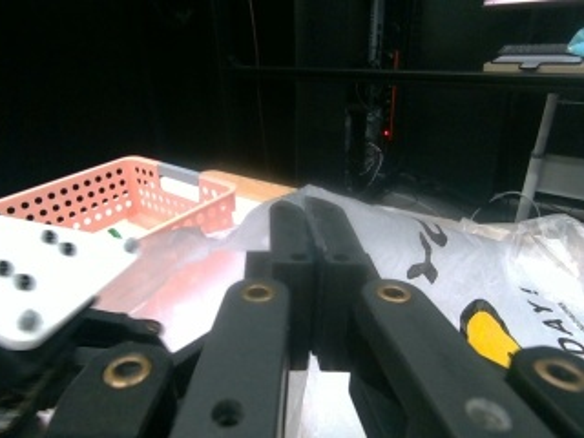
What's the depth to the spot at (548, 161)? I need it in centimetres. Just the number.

145.5

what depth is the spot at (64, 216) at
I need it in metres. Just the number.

0.467

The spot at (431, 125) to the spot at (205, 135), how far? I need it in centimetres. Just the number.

102.9

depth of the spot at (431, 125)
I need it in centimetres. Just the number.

184.0

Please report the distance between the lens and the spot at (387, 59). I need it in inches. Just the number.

75.1

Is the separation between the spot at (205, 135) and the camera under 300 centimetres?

yes

